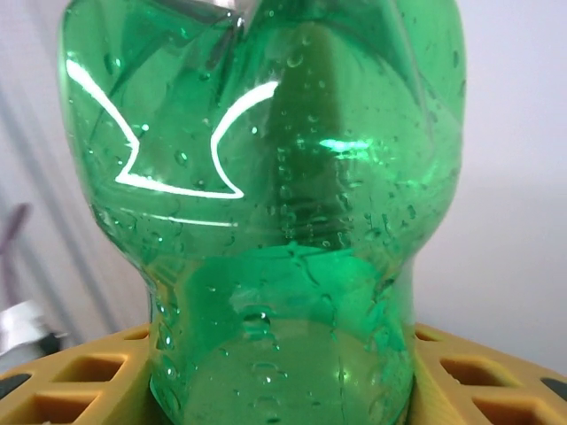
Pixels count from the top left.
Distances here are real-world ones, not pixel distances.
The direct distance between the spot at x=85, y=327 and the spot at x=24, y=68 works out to 20.9 inches.
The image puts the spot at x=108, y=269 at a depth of 30.2 inches.
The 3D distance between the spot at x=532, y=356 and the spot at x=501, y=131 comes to 16.3 inches.
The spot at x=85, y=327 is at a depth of 30.1 inches.
